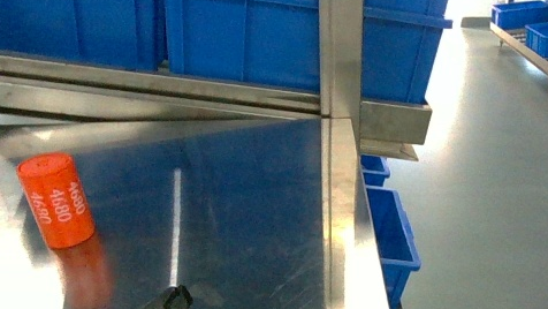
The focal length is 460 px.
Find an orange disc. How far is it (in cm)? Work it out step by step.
Position in the image: (50, 179)
Edge pixels: (40, 154), (75, 244)
Span in pixels = √((75 - 40)² + (244 - 154)²) = 97 px
Real span ≈ 9.2 cm
Depth = focal length · real span / span in pixels = 460 · 9.2 / 97 = 43.6 cm
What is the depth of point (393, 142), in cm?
83.0
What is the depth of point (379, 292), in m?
0.40
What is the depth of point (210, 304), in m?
0.39
